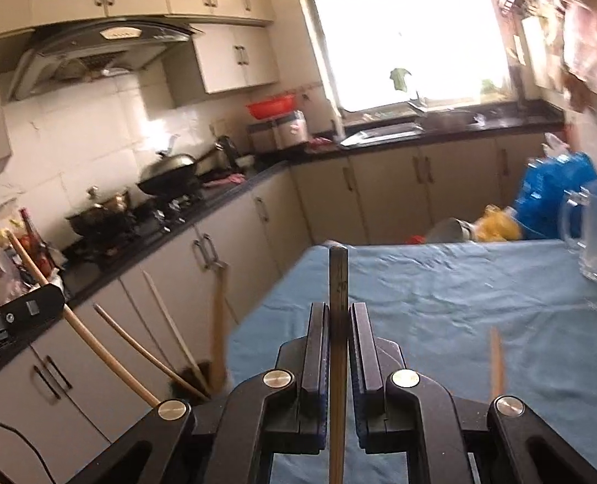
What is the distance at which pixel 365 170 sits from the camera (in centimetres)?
164.1

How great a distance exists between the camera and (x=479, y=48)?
1547mm

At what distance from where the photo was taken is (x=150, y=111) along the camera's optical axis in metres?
1.654

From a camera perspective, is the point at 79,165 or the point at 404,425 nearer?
the point at 404,425

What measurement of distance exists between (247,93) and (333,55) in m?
0.689

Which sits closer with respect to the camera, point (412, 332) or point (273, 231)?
point (412, 332)

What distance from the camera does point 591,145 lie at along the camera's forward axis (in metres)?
0.759

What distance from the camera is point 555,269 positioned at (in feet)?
1.499

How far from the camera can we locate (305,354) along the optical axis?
0.091 meters

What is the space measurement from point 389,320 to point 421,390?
456mm

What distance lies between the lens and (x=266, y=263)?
1663 millimetres

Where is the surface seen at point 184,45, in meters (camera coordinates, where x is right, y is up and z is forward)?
(-0.654, 1.053, 1.550)

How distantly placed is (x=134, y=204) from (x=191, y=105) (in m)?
0.735

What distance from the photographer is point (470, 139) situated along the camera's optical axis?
131.5cm

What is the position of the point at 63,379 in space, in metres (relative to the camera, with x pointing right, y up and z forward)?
(-0.720, -0.421, 0.778)

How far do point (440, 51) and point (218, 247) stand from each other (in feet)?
5.573

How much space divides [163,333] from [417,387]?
1216 millimetres

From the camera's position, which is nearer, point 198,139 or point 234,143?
point 198,139

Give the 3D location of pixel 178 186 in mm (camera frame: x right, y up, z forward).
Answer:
(-542, 241, 1443)

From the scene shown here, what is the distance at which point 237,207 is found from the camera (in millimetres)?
1489

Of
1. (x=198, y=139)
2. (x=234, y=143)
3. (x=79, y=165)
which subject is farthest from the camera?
(x=234, y=143)

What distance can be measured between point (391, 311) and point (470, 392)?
209 millimetres

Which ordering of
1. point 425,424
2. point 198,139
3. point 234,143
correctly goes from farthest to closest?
1. point 234,143
2. point 198,139
3. point 425,424
